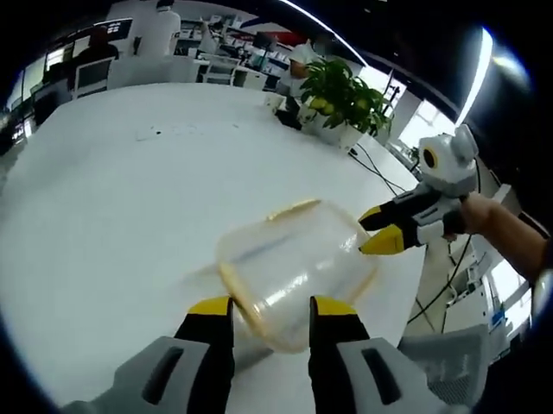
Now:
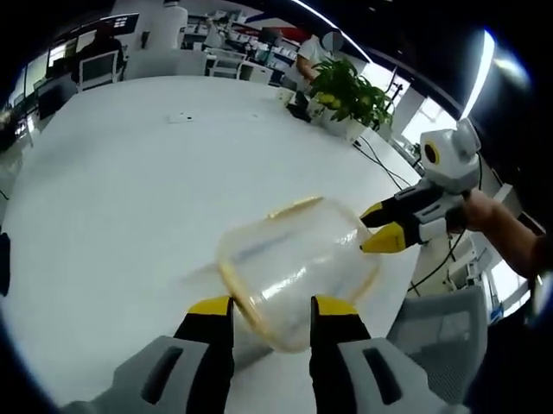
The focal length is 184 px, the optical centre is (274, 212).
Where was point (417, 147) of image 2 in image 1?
[415, 150]
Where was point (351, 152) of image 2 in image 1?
[346, 161]
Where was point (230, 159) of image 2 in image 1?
[196, 182]
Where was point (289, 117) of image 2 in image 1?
[279, 125]
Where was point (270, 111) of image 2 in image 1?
[258, 119]
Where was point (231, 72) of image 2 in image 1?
[224, 77]
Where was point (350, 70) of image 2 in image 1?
[344, 70]
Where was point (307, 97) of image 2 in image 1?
[298, 101]
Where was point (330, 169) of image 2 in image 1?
[321, 186]
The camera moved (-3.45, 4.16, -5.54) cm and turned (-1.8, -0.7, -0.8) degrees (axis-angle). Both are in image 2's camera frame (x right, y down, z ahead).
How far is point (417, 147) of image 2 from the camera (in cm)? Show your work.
Match in image 1: (415, 150)
Lens distortion: too large to triangulate
Depth by eye: about 280.6 cm
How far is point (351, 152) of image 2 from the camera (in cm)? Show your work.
Match in image 1: (346, 161)
Lens distortion: too large to triangulate
Depth by eye: about 63.3 cm
